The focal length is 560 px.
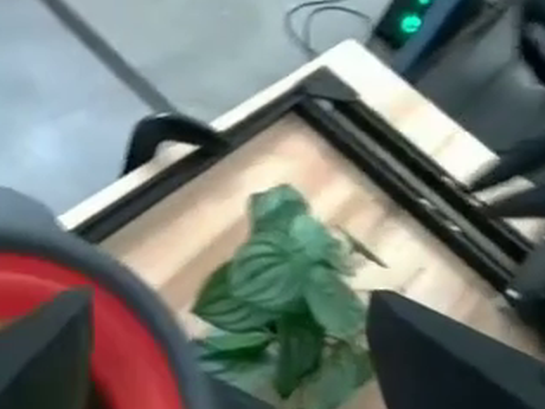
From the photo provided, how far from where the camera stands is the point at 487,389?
76mm

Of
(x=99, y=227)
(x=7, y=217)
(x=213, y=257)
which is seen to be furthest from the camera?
(x=213, y=257)

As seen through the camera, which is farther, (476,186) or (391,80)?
(391,80)

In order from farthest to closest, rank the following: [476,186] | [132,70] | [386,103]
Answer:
1. [132,70]
2. [386,103]
3. [476,186]

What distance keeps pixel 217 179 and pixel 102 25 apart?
1.537m

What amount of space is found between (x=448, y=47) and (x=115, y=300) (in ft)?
7.287

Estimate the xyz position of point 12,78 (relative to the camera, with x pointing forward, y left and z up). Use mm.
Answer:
(1631, 796, 388)

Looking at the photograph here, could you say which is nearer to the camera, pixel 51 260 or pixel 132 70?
pixel 51 260

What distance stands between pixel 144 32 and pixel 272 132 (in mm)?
1472

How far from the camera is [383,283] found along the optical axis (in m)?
0.592

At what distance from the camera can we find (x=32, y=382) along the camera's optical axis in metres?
0.070

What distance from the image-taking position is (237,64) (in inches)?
79.89

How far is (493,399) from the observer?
0.245ft

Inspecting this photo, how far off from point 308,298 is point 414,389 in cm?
28.9

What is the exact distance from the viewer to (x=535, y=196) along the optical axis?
11.98 inches

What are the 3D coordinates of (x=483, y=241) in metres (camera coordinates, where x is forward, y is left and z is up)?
(0.662, -0.229, -0.042)

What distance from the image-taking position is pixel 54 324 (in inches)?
3.30

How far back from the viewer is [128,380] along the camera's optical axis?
0.878 ft

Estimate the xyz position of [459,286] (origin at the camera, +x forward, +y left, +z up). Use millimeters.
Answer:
(627, -193, -88)

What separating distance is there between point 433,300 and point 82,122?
1.313 m

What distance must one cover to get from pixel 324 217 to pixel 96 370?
0.372 m

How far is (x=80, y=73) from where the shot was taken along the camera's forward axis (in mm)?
1737
